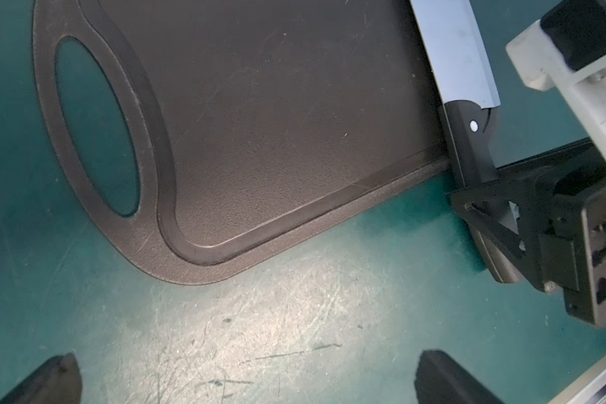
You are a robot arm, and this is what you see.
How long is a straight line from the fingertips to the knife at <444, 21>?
Roughly 25.6cm

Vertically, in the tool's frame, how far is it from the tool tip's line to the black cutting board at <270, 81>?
Up: 2.4cm

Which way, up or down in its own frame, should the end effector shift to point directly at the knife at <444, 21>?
Up

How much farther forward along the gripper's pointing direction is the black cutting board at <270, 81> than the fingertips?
Roughly 15.5cm

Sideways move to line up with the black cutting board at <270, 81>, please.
Right: 1.3cm

